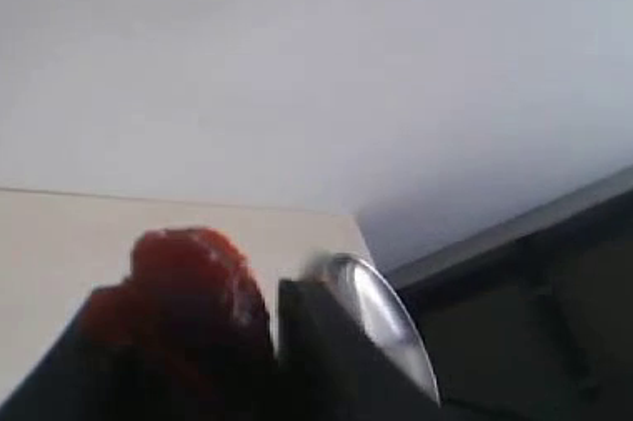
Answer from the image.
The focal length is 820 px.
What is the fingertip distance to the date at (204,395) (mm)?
16
